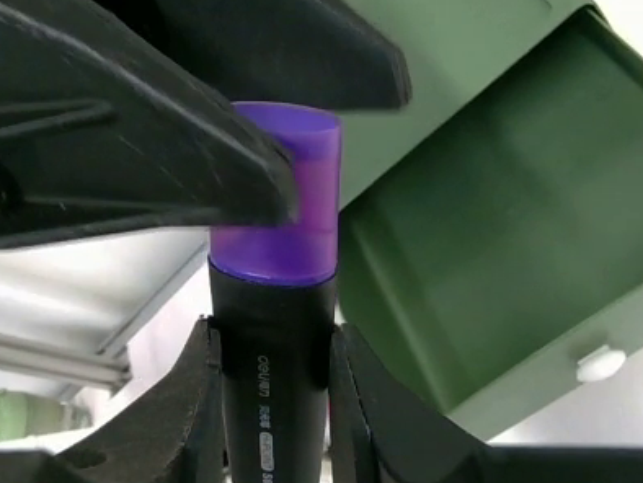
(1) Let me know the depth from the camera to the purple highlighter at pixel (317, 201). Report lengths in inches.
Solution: 4.7 in from the camera.
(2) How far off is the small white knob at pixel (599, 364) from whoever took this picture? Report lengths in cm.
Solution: Roughly 27.2 cm.
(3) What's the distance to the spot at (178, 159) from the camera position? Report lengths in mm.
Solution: Close to 106 mm.
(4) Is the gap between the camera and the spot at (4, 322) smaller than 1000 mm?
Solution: Yes
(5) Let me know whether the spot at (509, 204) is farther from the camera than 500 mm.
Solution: No
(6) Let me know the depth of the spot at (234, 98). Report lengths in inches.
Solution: Somewhere near 6.2 in.
